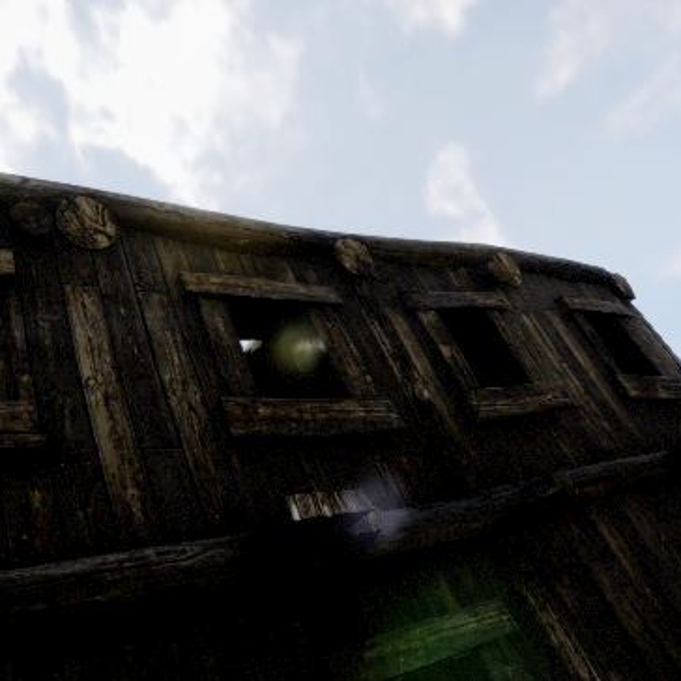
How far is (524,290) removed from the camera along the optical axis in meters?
6.79

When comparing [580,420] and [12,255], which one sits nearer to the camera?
[12,255]

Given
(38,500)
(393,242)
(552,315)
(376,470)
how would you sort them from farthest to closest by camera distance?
(552,315)
(393,242)
(376,470)
(38,500)

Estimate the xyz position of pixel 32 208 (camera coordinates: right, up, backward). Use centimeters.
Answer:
(-196, 83, -392)

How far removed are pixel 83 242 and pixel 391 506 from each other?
8.89 ft

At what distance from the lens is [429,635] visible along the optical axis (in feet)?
10.3

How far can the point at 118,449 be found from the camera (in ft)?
10.4

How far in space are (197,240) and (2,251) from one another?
1.47 meters

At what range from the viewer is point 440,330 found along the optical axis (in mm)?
5415

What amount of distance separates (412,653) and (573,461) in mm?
2720

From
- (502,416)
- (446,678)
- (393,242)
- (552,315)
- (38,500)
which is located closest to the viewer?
(38,500)

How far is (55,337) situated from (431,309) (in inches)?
128

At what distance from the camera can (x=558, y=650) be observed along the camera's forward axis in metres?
3.56

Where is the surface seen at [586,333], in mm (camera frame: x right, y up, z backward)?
(2713, 52, -6719)

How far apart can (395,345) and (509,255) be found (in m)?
2.72

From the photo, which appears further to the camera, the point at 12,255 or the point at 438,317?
the point at 438,317

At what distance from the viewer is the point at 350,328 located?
4.93 meters

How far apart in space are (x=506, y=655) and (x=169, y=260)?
11.4 feet

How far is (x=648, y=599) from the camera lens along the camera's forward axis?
169 inches

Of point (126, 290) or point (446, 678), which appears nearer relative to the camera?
point (446, 678)

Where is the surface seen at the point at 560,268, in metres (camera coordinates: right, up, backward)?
(2.68, 0.85, -7.53)

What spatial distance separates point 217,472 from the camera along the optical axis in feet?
11.0

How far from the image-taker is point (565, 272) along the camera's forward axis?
759 centimetres
